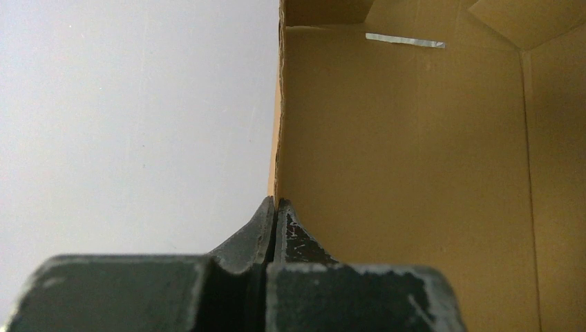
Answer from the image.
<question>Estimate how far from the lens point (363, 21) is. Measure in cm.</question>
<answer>Somewhere near 20.5 centimeters.</answer>
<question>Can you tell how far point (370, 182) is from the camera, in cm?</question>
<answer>Depth: 19.7 centimeters.</answer>
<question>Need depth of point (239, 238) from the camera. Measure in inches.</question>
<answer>It's about 3.6 inches away.</answer>
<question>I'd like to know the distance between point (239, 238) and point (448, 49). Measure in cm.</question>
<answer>They're about 20.5 centimeters apart.</answer>
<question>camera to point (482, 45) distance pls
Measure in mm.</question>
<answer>211 millimeters.</answer>
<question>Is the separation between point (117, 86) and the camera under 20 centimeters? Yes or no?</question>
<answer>No</answer>
